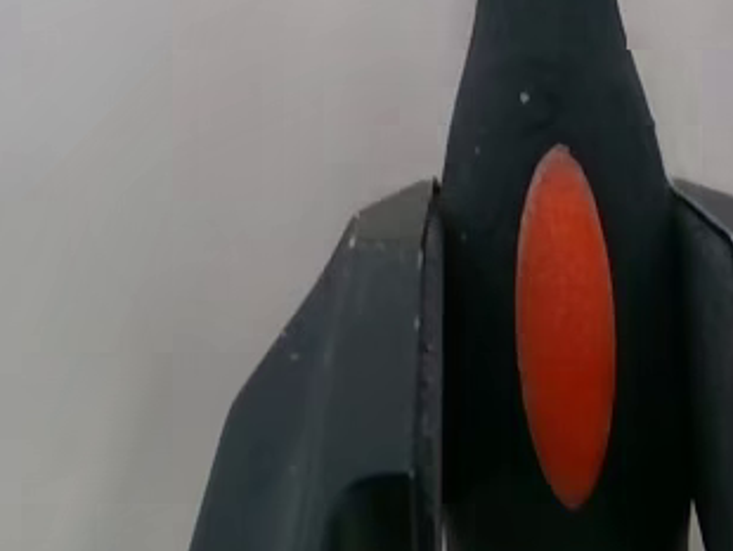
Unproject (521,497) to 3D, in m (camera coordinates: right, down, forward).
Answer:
(0.013, 0.018, 0.078)

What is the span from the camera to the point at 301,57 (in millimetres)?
142

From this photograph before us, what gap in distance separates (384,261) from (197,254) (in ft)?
0.20

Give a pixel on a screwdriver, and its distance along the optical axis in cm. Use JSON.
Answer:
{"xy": [563, 303], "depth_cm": 7.8}

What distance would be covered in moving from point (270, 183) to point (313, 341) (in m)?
0.07

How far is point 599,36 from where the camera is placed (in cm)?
8.4

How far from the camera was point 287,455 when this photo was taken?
6.3cm

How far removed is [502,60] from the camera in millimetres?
85

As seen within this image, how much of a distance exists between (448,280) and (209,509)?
0.03 meters

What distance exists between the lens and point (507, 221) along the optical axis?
8.1 centimetres

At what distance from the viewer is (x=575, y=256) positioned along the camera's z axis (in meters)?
0.08

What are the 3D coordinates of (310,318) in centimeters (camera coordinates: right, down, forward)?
(-0.4, 0.3, 7.2)

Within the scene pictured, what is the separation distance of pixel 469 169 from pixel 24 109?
0.08 m

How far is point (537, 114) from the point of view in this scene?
0.08 meters

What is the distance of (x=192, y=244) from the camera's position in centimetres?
13.2
